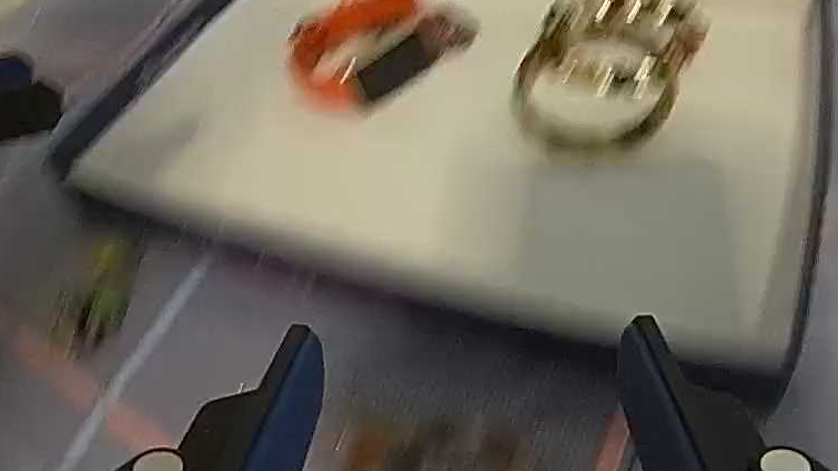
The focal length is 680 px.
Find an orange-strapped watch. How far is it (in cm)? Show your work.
Position in the image: (399, 36)
Edge pixels: (300, 86), (429, 7)
Size in the image = √((429 − 300)² + (86 − 7)²) = 151 px
Real size ≈ 6.4 cm
Distance from the camera = focal length × real size ÷ size in the image = 680 × 6.4 ÷ 151 = 28.8 cm
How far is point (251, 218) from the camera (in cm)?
25.3
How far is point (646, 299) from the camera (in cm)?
19.6
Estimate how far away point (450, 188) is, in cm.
24.4
